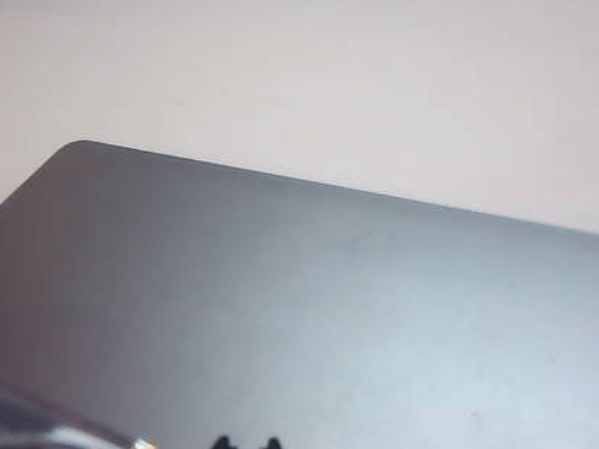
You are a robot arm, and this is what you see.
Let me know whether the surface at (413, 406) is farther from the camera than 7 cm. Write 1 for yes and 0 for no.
1
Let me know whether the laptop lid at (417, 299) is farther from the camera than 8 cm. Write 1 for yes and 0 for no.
1
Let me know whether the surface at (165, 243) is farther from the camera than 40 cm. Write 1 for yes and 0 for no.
0
